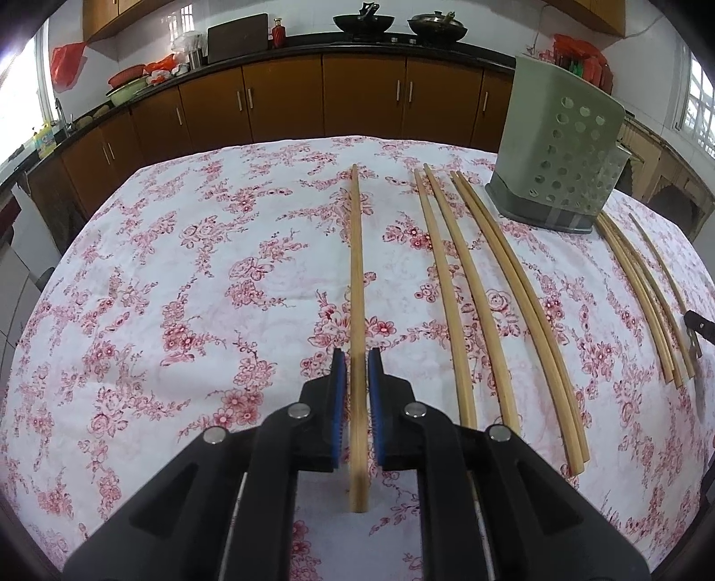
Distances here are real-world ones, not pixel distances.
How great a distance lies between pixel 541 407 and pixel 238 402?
0.153 m

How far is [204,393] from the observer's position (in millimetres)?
115

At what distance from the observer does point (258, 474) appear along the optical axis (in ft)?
0.167

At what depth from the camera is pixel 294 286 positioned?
159mm

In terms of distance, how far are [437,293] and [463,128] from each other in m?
1.379

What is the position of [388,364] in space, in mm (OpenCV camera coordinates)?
(15, 35, 130)

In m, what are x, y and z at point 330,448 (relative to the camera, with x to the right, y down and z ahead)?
(-0.007, 0.041, 0.064)

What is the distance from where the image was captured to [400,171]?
253 millimetres

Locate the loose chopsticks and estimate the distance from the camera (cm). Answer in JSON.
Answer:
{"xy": [474, 280], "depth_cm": 16.2}

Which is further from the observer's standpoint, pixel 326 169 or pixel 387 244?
pixel 326 169

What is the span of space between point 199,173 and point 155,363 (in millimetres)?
241

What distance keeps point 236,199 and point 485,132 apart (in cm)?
141.8

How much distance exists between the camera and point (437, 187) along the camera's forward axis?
0.229 metres

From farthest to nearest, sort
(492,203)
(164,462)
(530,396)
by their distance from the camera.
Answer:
(492,203), (530,396), (164,462)

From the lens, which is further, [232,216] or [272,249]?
[232,216]

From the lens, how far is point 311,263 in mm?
171

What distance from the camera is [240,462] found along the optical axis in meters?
0.061

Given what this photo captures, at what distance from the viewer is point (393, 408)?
8.0cm
